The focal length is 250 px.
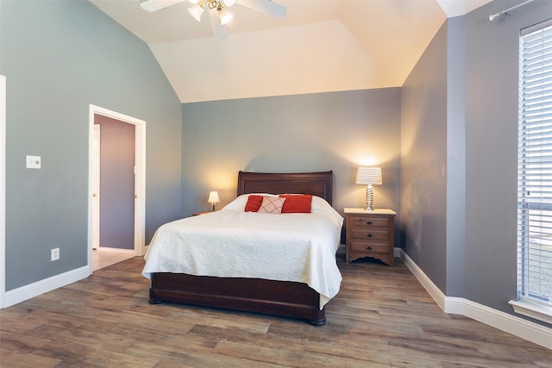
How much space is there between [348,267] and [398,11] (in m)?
2.94

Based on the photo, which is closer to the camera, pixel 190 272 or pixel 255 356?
pixel 255 356

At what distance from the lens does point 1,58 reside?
209 centimetres

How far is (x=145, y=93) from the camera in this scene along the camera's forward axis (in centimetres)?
369

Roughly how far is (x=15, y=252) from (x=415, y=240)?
412cm

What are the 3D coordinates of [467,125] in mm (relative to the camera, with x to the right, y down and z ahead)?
(1587, -487, 2039)

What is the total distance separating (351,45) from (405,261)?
10.1ft

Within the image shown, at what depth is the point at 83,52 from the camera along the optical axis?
279cm

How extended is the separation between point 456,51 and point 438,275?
198 cm

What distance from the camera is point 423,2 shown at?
2107mm

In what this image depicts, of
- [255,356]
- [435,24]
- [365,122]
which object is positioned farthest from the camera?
[365,122]

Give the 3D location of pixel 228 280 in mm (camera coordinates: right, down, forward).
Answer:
(-397, 816, 2072)

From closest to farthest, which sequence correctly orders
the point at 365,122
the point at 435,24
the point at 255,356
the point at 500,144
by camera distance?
the point at 255,356 → the point at 500,144 → the point at 435,24 → the point at 365,122

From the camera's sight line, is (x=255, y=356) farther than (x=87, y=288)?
No

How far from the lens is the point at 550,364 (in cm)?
148

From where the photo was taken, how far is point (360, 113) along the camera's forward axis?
12.6ft

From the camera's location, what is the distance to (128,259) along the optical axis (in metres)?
3.52

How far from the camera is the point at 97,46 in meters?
2.95

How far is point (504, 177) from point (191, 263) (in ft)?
8.38

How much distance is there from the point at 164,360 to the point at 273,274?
34.7 inches

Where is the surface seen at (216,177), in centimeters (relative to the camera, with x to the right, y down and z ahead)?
(-108, -12, 442)

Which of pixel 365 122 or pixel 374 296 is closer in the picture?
pixel 374 296

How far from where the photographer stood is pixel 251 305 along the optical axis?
2.02 metres
